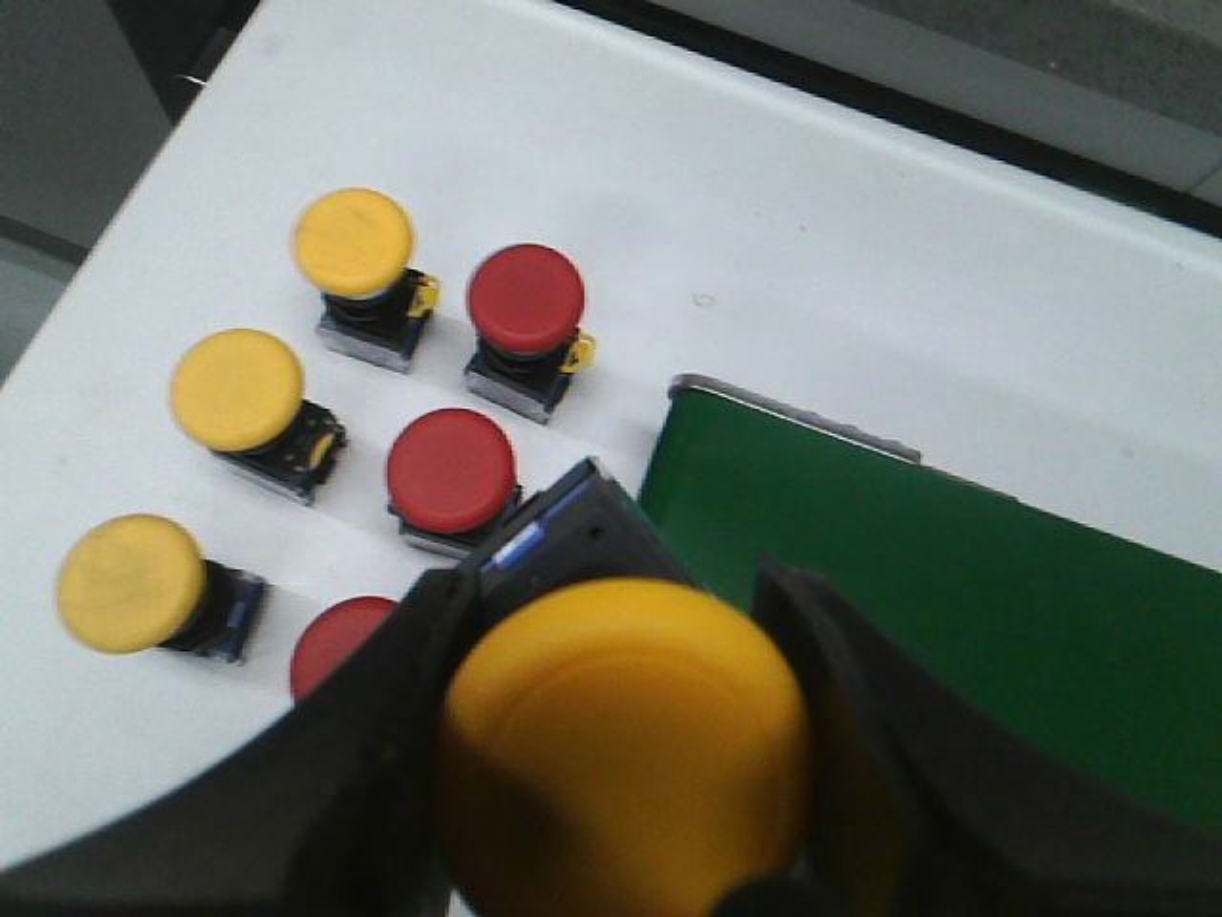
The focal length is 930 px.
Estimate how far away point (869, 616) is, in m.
0.278
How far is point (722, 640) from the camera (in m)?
0.096
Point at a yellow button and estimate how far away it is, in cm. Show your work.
Pixel: (128, 591)
Edges: (84, 536), (177, 630)
Apparent size = √((177 - 84)² + (630 - 536)²) = 132 px
Physical size ≈ 3.7 cm
Depth = focal length · physical size / apparent size = 930 · 3.7 / 132 = 26.1 cm
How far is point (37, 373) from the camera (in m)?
0.349
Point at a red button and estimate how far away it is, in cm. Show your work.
Pixel: (524, 295)
Edges: (468, 298), (583, 298)
Apparent size = 583 - 468 = 115 px
Physical size ≈ 3.6 cm
Depth = focal length · physical size / apparent size = 930 · 3.6 / 115 = 29.1 cm
